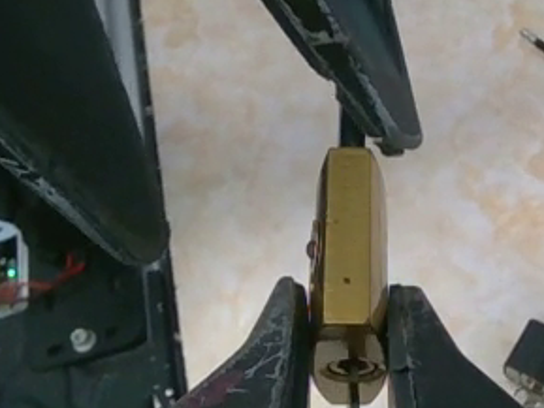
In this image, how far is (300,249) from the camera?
50.0cm

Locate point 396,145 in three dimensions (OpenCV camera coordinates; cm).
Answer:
(2.1, -1.0, 13.7)

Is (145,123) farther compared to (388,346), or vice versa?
(145,123)

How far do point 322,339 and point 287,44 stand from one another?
0.497 metres

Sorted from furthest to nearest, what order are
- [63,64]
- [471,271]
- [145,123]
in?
1. [145,123]
2. [471,271]
3. [63,64]

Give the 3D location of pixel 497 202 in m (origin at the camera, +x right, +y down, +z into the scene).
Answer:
(0.136, -0.001, 0.476)

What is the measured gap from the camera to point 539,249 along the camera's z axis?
452 millimetres

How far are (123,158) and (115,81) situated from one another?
19 millimetres

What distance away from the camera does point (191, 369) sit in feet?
1.565

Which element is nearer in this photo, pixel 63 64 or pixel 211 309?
pixel 63 64

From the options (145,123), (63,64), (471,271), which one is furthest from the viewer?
(145,123)

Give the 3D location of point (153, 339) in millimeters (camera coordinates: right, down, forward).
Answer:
(-67, 79, 491)

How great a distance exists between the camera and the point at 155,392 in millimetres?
473

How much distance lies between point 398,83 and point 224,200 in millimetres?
404

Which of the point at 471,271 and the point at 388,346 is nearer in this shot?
the point at 388,346

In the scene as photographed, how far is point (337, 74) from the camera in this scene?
0.128 metres

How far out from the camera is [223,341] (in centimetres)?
48.1

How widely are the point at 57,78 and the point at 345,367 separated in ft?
0.274

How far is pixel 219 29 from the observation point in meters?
0.625

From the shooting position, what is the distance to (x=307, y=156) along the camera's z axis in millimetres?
536

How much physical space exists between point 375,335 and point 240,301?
37.7cm

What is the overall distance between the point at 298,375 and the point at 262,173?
436mm

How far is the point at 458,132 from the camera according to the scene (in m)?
0.511
